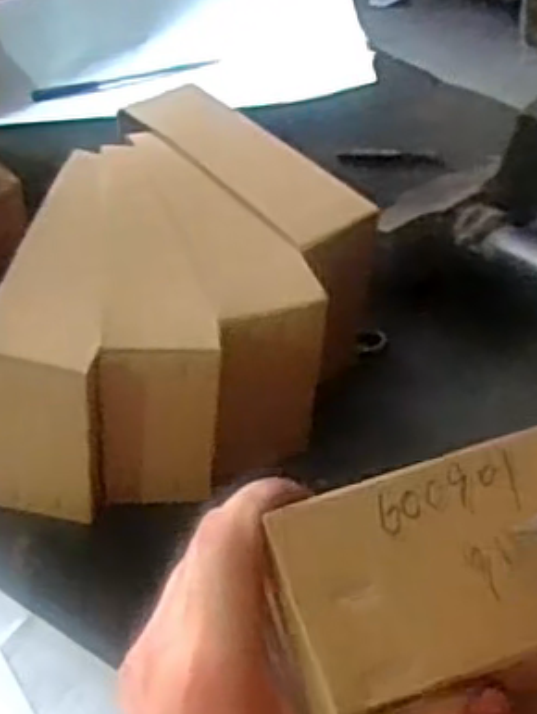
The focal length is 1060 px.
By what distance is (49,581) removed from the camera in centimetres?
53.5

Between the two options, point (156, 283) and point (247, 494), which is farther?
point (156, 283)

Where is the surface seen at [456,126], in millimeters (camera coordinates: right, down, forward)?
(135, -165, 789)

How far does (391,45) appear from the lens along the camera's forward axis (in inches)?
87.96

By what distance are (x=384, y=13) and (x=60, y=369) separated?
1876 mm

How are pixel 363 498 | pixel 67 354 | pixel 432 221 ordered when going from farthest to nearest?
pixel 432 221 > pixel 67 354 > pixel 363 498

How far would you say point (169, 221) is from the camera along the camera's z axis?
1.723 ft

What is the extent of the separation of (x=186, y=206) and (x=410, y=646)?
0.31 metres

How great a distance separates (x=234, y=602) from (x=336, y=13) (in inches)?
21.42

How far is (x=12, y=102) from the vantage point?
776 millimetres

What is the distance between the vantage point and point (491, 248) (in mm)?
628

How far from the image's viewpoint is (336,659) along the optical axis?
27.1cm

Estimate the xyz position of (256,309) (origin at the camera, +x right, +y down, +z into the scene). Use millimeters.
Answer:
(-6, -21, 494)

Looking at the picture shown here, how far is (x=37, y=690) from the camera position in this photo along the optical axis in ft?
1.60

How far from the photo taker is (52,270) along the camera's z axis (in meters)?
0.49

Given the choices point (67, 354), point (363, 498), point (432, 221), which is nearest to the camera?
point (363, 498)

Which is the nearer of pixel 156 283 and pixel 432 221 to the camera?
pixel 156 283

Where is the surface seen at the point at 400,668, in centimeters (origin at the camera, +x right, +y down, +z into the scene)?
(3.4, 8.0, 27.1)

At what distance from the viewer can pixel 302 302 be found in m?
0.50

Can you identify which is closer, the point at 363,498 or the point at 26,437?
the point at 363,498

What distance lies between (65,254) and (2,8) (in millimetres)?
347

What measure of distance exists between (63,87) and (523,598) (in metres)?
0.60

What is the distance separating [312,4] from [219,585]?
55.6cm
